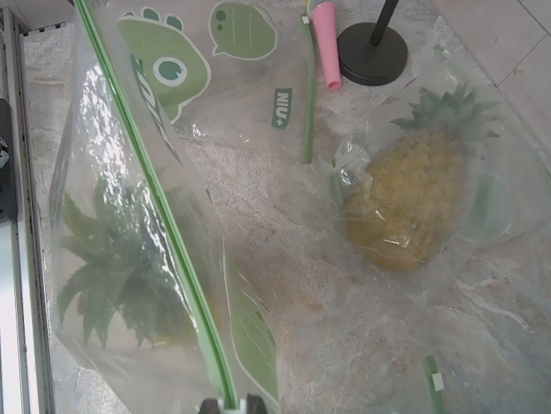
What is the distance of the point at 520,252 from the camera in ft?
1.51

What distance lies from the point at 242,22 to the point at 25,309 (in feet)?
1.58

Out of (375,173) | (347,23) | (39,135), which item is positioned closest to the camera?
(375,173)

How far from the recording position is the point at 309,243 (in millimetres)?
430

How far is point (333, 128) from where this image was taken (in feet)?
1.69

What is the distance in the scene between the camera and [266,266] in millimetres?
410

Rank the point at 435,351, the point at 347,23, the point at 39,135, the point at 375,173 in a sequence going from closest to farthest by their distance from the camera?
the point at 375,173
the point at 435,351
the point at 39,135
the point at 347,23

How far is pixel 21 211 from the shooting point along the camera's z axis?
399 millimetres

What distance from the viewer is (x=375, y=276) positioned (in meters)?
0.42

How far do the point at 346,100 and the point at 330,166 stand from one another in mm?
122

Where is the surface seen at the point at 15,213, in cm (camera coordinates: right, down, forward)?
(-36.0, 0.8, 39.5)

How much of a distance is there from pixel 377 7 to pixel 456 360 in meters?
0.56

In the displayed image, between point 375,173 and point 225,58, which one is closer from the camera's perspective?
point 375,173

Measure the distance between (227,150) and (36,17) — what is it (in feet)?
1.62

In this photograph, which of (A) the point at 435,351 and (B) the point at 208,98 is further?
(B) the point at 208,98

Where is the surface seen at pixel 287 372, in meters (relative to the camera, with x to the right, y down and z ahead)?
(0.012, 0.178, 0.361)

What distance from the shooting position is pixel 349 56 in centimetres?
55.8

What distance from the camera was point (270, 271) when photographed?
0.41 m

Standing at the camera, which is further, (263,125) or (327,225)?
(263,125)

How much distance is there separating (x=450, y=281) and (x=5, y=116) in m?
0.67

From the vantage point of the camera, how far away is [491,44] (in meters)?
0.56

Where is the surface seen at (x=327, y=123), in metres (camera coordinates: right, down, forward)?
(0.076, -0.116, 0.518)

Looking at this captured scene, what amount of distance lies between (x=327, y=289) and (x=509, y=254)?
0.24m
